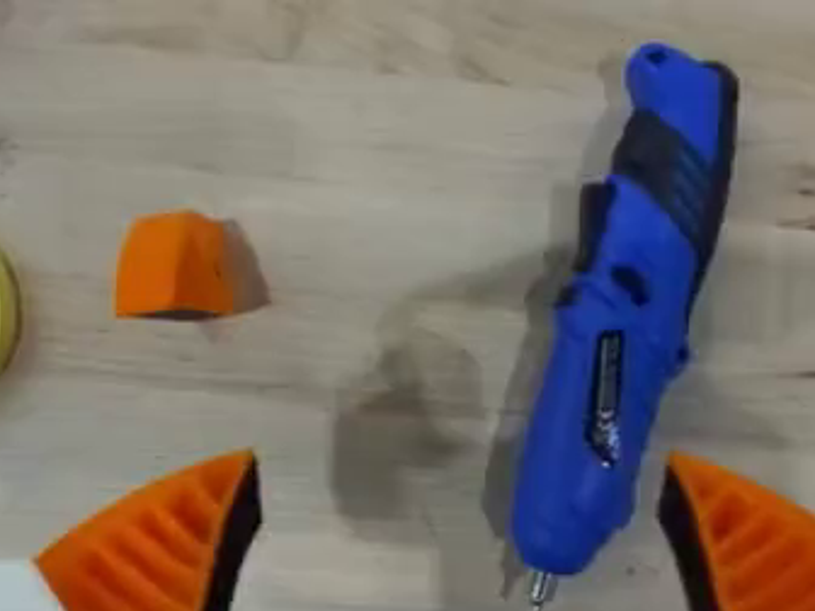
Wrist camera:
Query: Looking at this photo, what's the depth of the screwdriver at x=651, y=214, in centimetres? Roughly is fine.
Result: 33
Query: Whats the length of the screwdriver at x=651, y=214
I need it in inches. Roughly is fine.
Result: 9
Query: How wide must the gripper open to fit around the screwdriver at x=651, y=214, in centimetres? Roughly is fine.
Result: 5
